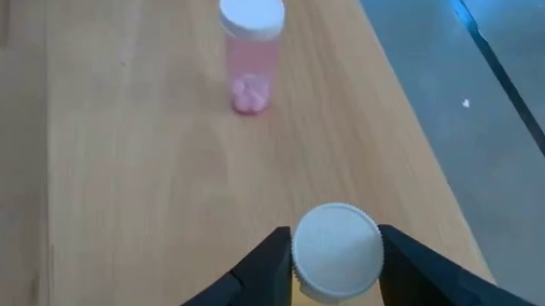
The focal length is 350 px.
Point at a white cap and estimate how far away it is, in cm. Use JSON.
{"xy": [337, 249], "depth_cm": 9.4}
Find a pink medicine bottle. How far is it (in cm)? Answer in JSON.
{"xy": [251, 5], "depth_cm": 14.0}
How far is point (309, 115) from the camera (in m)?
0.20
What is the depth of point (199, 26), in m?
0.21
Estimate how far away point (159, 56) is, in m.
0.20
